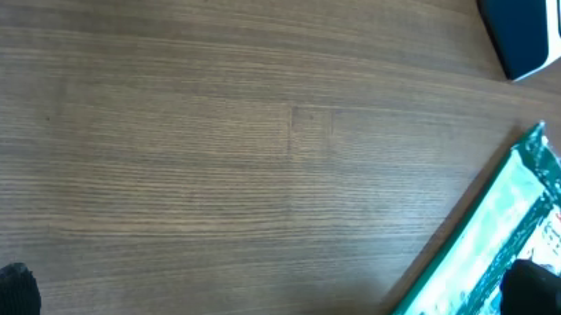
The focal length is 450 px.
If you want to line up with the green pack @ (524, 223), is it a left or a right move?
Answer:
Right.
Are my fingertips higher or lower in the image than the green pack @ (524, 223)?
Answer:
Lower.
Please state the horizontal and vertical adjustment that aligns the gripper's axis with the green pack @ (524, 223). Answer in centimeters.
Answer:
24.3 cm right and 19.4 cm down.
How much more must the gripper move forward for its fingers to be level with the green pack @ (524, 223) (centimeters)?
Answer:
~27.2 cm.
